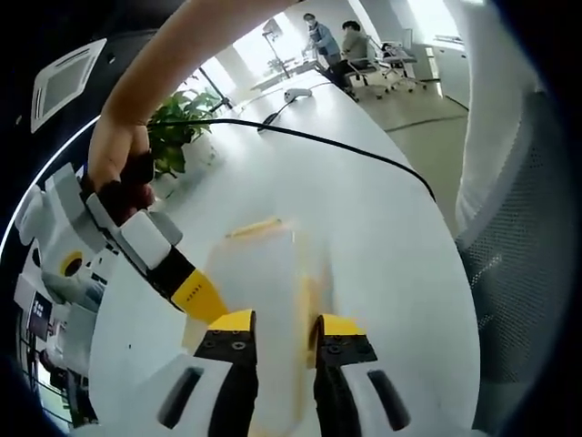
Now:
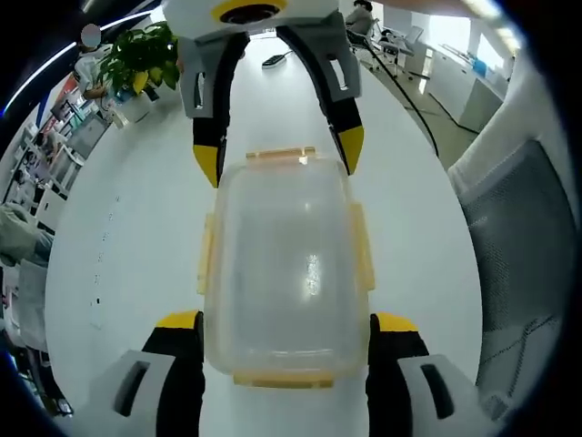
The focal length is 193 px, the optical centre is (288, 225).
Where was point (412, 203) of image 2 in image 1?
[377, 272]
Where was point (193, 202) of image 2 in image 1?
hidden
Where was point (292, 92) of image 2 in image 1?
[275, 158]
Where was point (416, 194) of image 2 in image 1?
[386, 257]
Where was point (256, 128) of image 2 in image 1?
[239, 208]
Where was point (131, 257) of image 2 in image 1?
[153, 318]
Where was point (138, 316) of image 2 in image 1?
[154, 361]
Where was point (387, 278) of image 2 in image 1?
hidden
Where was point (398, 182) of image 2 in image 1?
[362, 247]
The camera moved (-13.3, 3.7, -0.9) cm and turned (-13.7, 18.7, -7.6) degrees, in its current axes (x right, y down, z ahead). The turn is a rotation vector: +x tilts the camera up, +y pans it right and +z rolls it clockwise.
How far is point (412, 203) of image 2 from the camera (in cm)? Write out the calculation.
In image 1: (377, 272)
Lens distortion: too large to triangulate
Estimated depth ≈ 20.4 cm
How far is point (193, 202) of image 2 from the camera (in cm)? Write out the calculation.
In image 1: hidden, so can't triangulate
Estimated depth ≈ 24.2 cm
